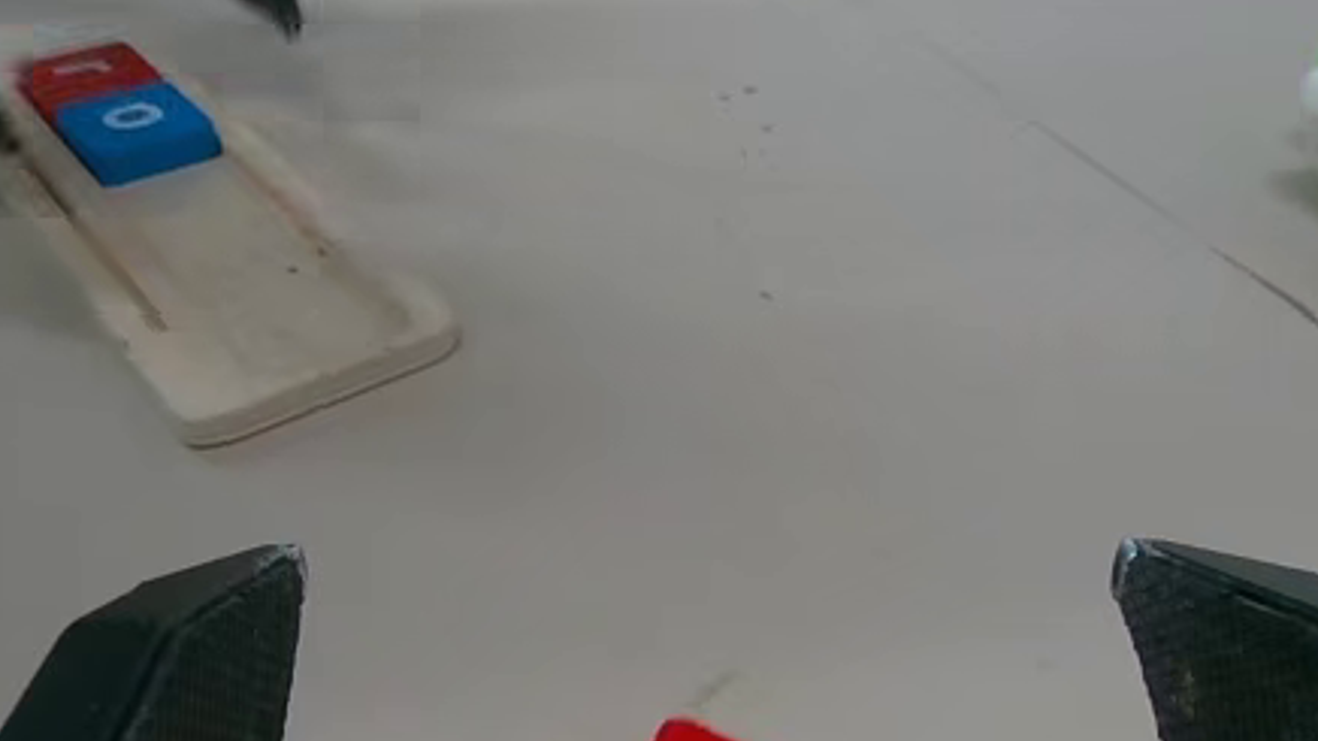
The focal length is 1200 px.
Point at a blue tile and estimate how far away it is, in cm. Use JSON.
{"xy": [134, 134], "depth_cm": 28.6}
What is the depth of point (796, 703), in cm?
17.9
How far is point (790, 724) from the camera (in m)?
0.177
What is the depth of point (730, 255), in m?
0.270
